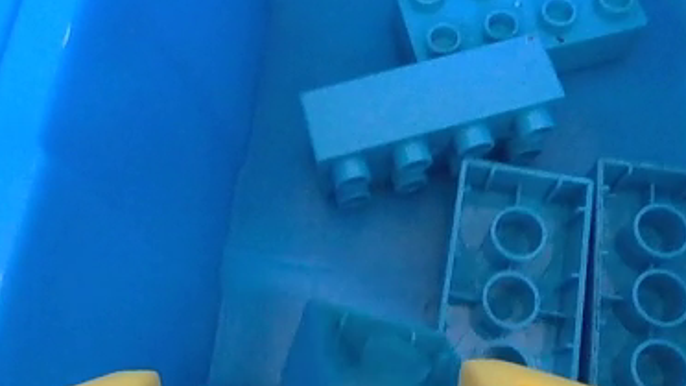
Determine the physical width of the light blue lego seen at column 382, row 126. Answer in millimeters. 27 millimeters
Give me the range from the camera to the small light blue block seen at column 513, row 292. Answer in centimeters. 17.3 centimeters
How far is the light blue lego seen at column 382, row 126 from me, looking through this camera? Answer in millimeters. 177 millimeters
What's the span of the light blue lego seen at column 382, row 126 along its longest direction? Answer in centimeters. 6.3 centimeters
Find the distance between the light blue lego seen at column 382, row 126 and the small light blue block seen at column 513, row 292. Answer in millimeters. 51 millimeters
